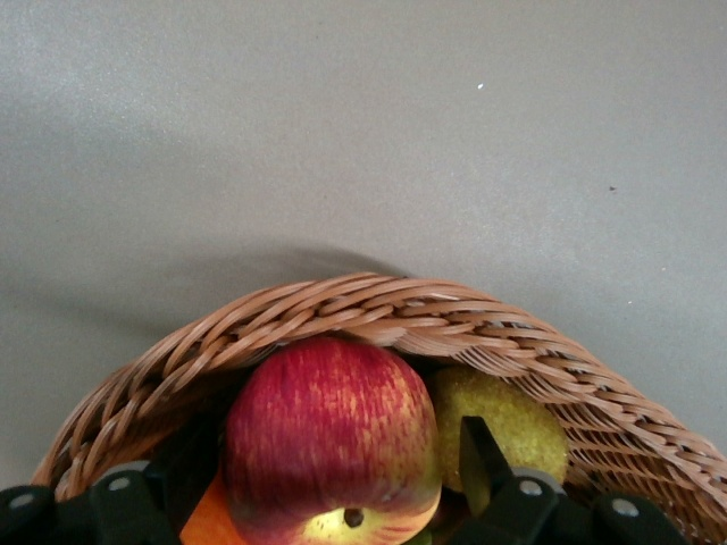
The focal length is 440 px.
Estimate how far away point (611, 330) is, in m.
0.23
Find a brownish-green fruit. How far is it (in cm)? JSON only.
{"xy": [511, 413], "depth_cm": 16.8}
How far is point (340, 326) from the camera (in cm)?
14.5
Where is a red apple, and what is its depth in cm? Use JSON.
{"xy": [329, 437], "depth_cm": 12.1}
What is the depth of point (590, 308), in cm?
22.7
